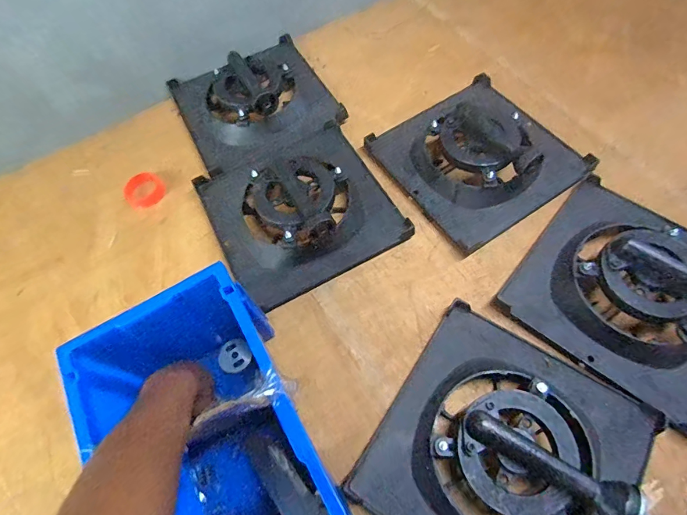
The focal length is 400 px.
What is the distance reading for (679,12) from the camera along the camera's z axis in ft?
2.969

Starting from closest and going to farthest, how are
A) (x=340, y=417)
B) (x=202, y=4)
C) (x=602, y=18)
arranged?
(x=340, y=417)
(x=202, y=4)
(x=602, y=18)

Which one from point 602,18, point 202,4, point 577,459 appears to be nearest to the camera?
point 577,459

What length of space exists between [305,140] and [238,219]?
196 millimetres

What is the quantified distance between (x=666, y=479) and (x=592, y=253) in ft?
1.023

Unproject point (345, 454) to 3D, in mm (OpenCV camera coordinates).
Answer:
(4, 260, 527)

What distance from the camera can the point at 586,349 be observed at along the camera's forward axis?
549mm

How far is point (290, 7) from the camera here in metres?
0.902

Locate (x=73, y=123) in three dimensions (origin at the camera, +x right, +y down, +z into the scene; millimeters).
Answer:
(-549, -274, 842)

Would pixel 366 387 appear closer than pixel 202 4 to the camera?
Yes

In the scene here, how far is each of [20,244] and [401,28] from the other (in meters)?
0.912

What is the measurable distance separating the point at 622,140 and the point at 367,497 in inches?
29.87

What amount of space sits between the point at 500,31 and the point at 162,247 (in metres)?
0.842

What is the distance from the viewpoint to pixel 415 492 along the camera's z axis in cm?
49.7

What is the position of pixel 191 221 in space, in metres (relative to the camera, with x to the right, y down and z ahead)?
(-0.273, -0.065, 0.736)

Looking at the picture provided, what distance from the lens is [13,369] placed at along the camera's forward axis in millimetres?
647

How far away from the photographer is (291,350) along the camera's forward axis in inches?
23.86

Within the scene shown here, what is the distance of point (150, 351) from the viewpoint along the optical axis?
0.490 meters

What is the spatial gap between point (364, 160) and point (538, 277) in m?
0.370

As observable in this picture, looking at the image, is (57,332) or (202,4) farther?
(202,4)

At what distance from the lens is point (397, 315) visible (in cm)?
61.6

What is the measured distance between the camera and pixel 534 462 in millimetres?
423
